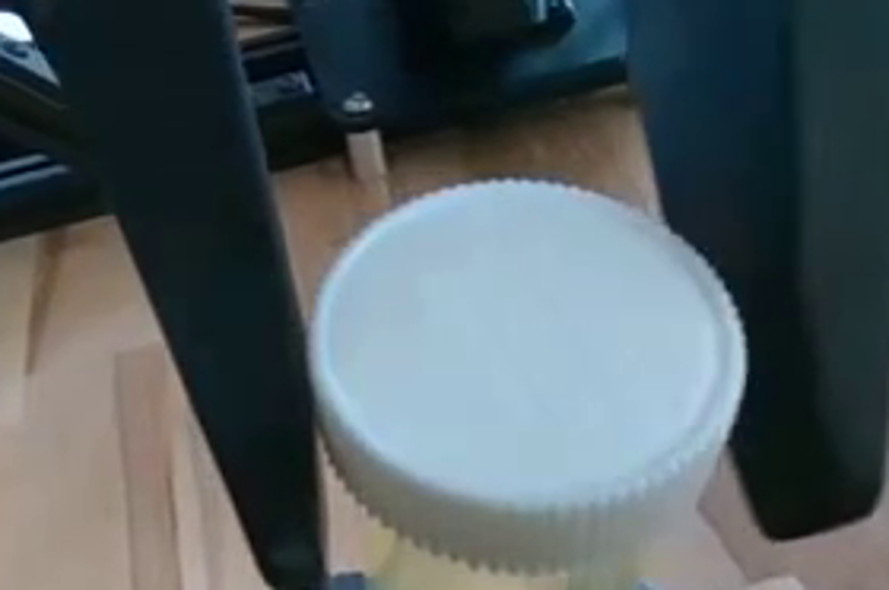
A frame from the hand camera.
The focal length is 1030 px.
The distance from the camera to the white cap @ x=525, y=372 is 6 centimeters.
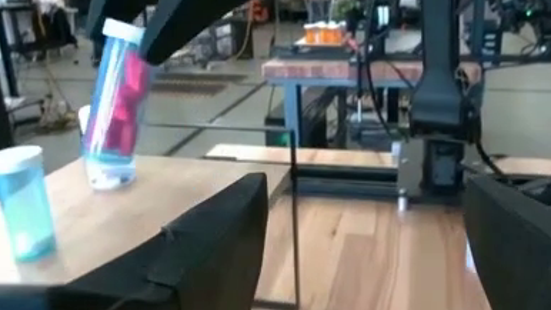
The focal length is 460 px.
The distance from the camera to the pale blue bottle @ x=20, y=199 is 26 centimeters.
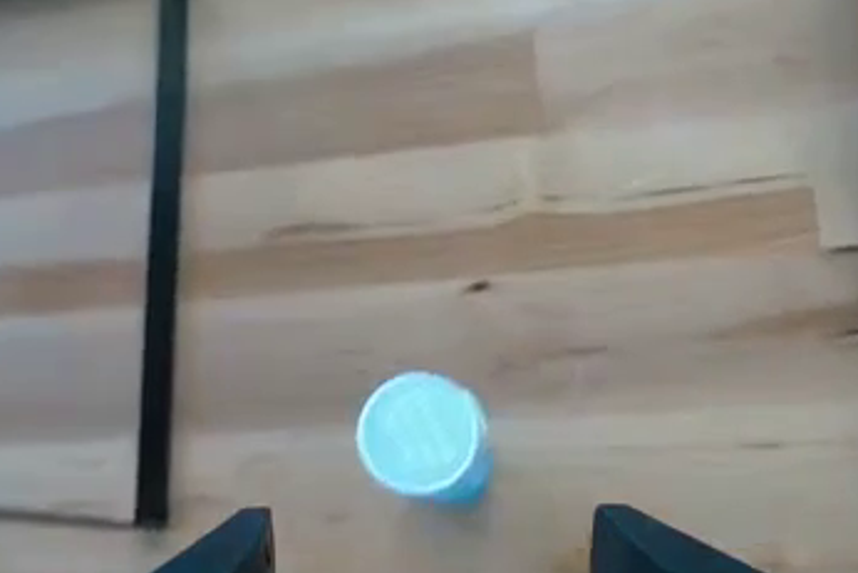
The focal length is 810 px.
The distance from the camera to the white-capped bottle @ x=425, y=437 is 17 centimeters.
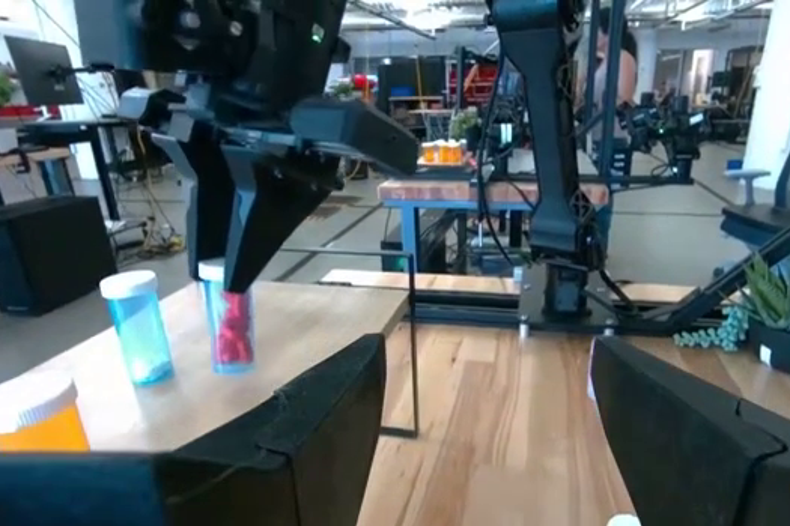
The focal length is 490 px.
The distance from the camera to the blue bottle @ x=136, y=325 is 27 centimeters.
